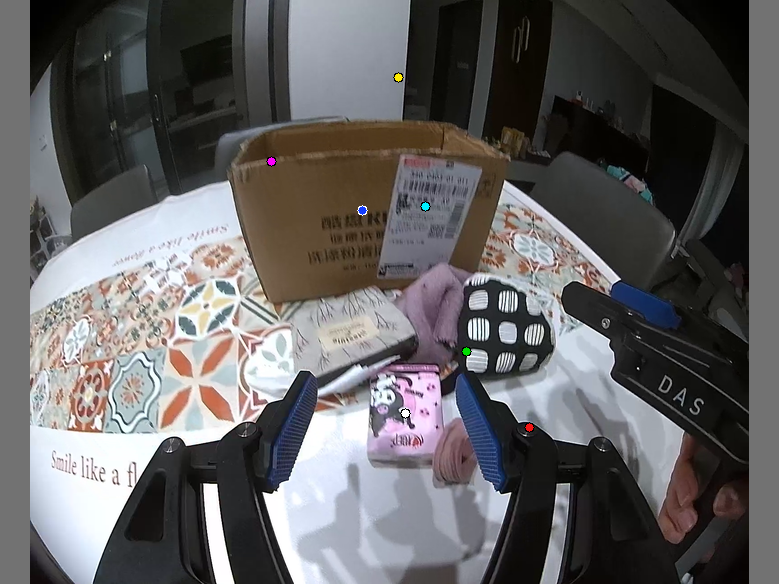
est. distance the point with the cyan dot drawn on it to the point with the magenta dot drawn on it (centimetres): 13.0
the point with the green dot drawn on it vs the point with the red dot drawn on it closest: point with the red dot drawn on it
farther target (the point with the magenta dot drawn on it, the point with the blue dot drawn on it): point with the blue dot drawn on it
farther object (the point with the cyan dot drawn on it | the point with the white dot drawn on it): point with the cyan dot drawn on it
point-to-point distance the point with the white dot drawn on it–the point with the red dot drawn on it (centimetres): 11.3
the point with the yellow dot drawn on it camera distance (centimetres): 105.5
